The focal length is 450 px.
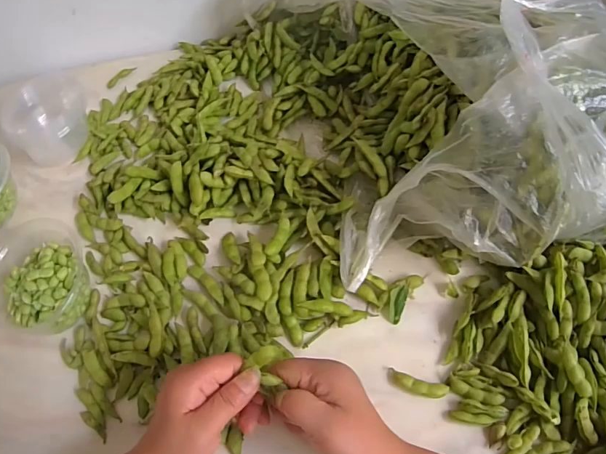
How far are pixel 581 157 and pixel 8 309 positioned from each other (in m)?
0.498

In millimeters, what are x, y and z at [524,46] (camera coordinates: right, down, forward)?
(172, -136, 295)

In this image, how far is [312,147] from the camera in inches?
19.53

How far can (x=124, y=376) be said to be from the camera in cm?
35.3

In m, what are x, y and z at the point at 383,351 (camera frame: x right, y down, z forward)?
(0.069, 0.108, 0.372)

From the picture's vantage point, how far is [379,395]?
1.134 ft

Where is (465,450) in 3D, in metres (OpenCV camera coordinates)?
(0.131, 0.188, 0.319)

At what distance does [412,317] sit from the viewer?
388mm

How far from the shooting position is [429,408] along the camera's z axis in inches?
13.36

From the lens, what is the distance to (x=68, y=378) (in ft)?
1.155

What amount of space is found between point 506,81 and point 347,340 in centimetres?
25.1

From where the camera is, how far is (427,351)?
369 millimetres

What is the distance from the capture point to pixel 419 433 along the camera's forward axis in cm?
33.3

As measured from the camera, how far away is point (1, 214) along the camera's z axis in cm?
42.8
